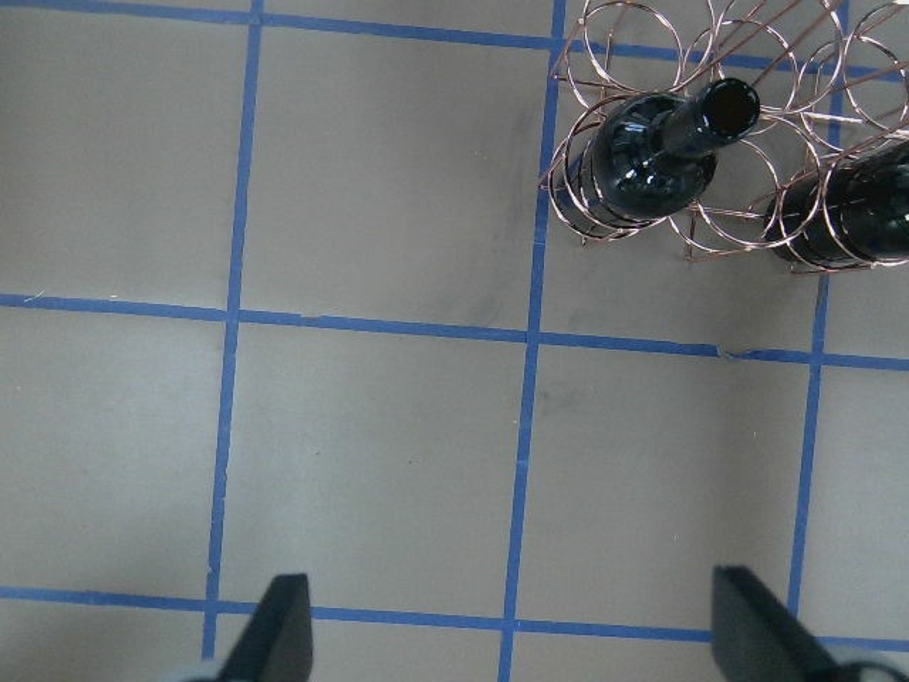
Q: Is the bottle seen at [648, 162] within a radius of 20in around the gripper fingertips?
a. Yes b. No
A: a. Yes
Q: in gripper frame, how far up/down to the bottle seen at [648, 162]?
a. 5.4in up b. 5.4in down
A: a. 5.4in up
